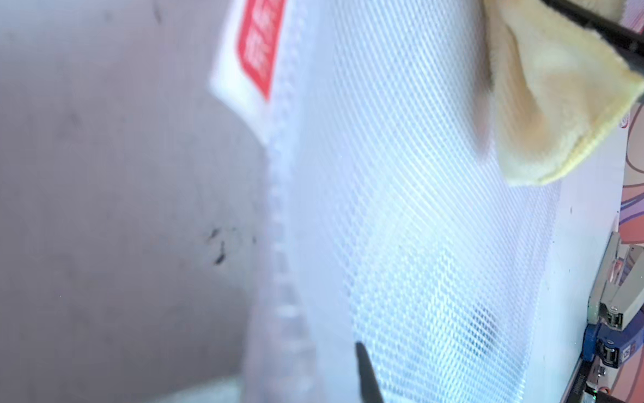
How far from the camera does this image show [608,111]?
0.357 feet

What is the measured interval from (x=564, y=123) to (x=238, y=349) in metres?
0.12

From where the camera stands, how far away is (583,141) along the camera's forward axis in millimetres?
117

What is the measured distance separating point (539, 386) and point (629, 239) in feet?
1.49

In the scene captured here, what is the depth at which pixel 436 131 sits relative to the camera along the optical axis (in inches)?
4.66

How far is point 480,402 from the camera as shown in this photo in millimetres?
178

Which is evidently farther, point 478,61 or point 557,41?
point 478,61

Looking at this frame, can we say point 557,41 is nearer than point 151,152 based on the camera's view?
No

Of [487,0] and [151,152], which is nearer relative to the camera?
[151,152]

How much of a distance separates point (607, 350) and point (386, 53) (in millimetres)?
472

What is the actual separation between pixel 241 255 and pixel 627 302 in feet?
1.61

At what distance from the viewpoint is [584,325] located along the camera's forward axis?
41.4cm

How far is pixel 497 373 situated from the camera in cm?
19.3

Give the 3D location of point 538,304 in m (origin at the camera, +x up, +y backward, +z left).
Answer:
(-0.064, -0.253, -0.148)

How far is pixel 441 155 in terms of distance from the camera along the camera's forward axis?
12.3 cm

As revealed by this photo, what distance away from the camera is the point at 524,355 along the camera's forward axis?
23.7 cm

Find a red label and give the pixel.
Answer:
(263, 11)

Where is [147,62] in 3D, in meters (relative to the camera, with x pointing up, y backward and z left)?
(0.020, -0.055, 0.027)
